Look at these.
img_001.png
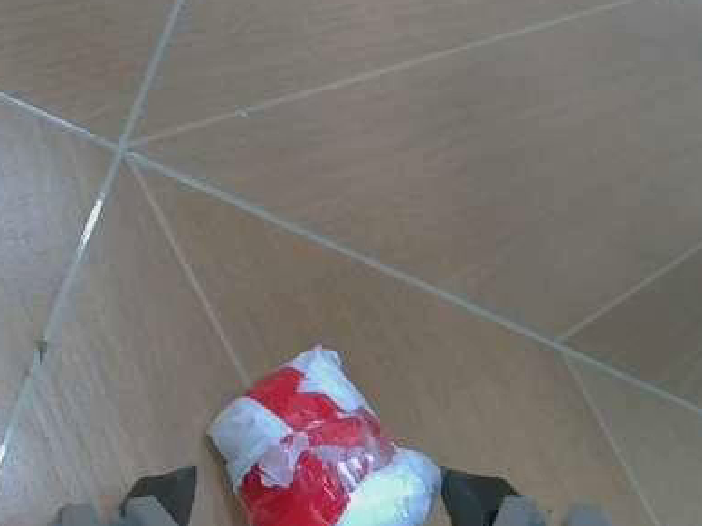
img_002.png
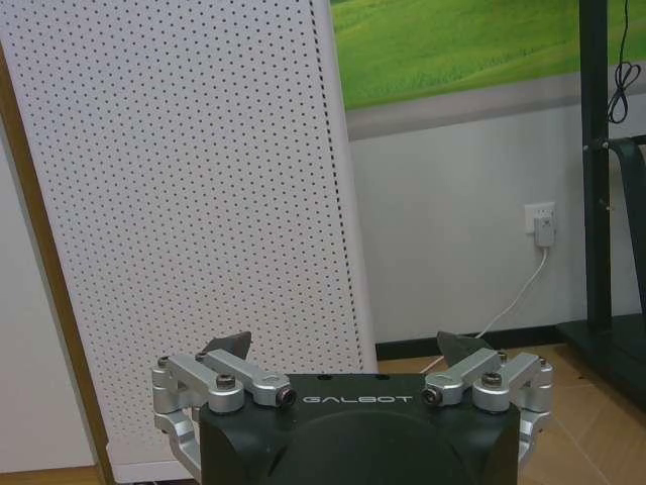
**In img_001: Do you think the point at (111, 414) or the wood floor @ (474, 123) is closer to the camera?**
the point at (111, 414)

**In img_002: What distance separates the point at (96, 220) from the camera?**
approx. 70.2 cm

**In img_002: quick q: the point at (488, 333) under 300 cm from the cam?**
yes

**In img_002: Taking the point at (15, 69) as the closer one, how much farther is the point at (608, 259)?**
approx. 35.4 cm

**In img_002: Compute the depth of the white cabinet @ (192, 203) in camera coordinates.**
approx. 68.2 cm

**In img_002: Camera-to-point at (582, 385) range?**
approx. 99.1 cm

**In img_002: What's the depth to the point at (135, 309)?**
approx. 73.0 cm

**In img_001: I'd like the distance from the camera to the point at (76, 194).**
approx. 26.2 cm

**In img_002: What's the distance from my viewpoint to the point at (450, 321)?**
approx. 122.9 cm

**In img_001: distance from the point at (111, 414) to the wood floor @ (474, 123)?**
approx. 23.2 cm

